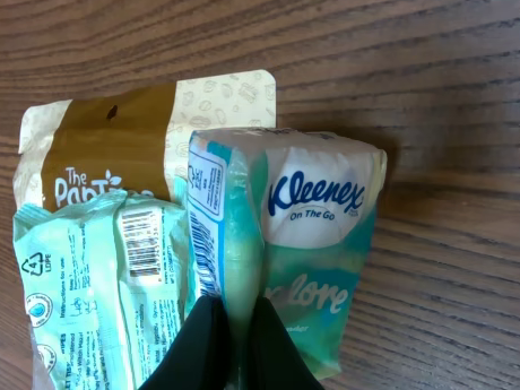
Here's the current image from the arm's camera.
Q1. Which direction, left or right, would you tug the barcode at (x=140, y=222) to get it farther from the middle of the image?
A1. left

Q2. Suppose a lens blur is added that grows stronger with distance from the camera. Which of the Kleenex tissue pack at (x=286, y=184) or the barcode would be less blurred?
A2. the Kleenex tissue pack

Q3. With x increasing to the right across the image, is the x-coordinate of the brown snack packet at (x=105, y=143) less than that of the Kleenex tissue pack?
A3. yes

Q4. If you crop this photo a little at a time from the bottom edge, which of the barcode or the brown snack packet at (x=105, y=143) gets cut off first?
A4. the barcode

Q5. To crop the Kleenex tissue pack out of this picture while leaving the brown snack packet at (x=105, y=143) in, which edge, left or right, should the crop come from?
A5. right

